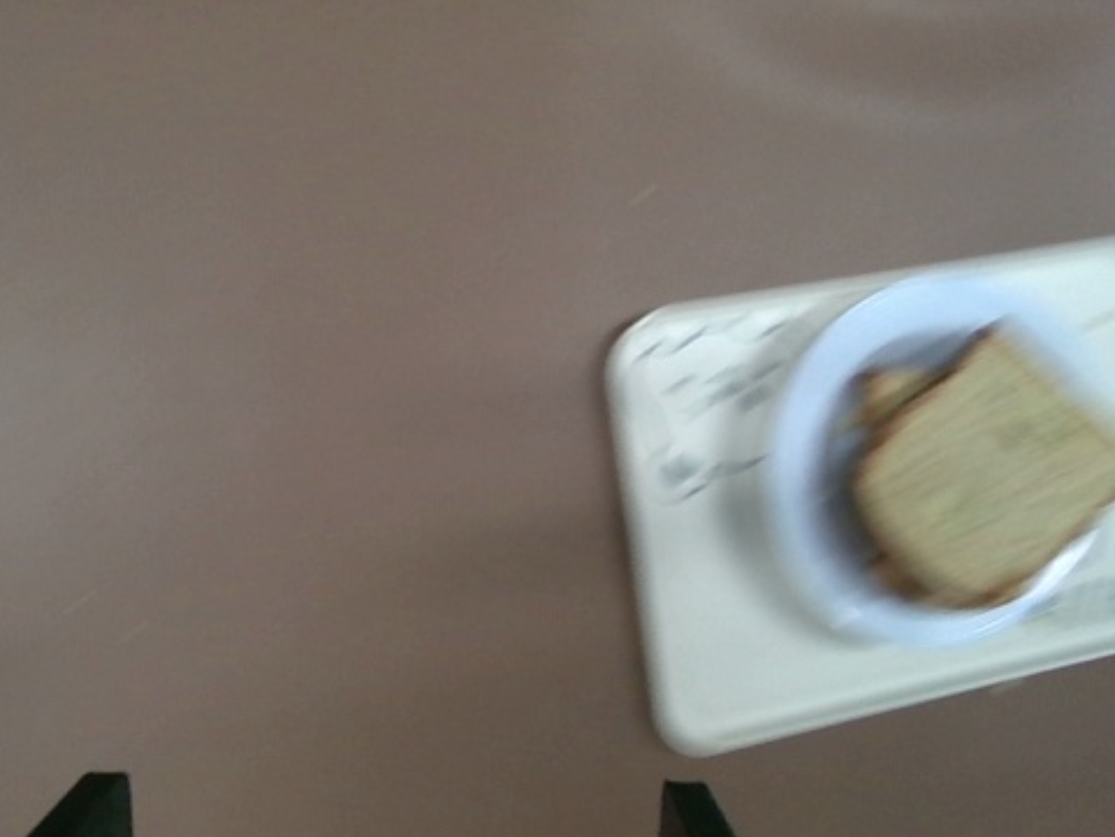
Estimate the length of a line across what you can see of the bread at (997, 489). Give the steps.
Real size: about 11.2 cm
Edges: (914, 396), (1056, 555)
Size in the image = sqrt((1056 - 914)^2 + (555 - 396)^2) = 213 px
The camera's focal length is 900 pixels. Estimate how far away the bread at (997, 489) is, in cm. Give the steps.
Depth = focal length * real size / size in the image = 900 * 11.2 / 213 = 47.3 cm
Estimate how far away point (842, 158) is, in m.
0.541
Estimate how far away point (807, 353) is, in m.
0.538
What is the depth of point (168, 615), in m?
0.495
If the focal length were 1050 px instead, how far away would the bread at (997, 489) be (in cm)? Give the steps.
Depth = focal length * real size / size in the image = 1050 * 11.2 / 213 = 55.2 cm
